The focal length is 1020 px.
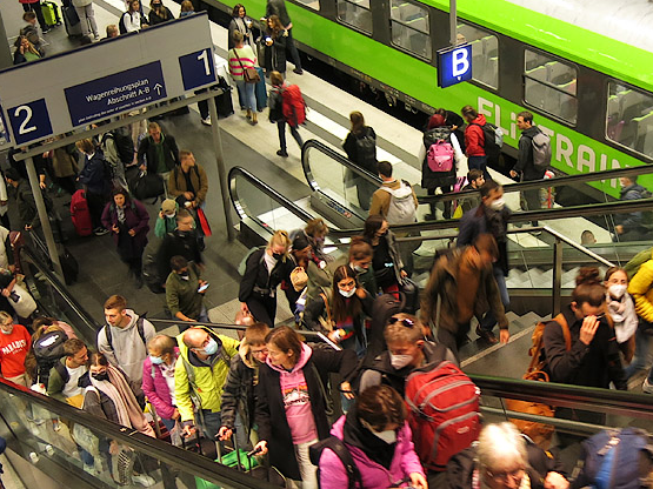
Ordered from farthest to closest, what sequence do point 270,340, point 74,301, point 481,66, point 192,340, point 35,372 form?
point 481,66, point 74,301, point 35,372, point 192,340, point 270,340

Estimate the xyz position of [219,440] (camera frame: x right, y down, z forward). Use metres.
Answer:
(-0.65, 1.20, 6.27)

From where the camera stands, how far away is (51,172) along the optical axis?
14.7 m

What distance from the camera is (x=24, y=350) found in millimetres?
9314

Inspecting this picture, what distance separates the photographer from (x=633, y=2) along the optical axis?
39.5 feet

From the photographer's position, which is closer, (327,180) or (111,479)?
(111,479)

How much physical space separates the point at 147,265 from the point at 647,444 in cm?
834

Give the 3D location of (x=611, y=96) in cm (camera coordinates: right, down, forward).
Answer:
(338, -175, 1200)

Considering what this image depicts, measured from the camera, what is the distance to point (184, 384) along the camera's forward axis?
6994mm

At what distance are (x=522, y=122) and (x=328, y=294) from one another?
223 inches

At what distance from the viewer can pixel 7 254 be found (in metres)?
12.1

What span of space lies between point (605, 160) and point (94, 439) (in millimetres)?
7754

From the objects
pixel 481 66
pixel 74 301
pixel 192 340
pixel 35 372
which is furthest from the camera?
pixel 481 66

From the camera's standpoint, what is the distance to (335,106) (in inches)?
683

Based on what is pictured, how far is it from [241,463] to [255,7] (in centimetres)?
1403

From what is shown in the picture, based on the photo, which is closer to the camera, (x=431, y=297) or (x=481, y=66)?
(x=431, y=297)

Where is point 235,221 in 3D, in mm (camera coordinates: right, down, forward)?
(-1215, -308, 13842)

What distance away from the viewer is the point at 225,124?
1720cm

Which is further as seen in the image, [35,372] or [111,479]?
[35,372]

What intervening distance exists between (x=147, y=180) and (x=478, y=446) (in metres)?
10.3

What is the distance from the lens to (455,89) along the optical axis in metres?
14.8

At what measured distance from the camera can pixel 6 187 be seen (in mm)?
13100

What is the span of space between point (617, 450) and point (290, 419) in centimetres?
250
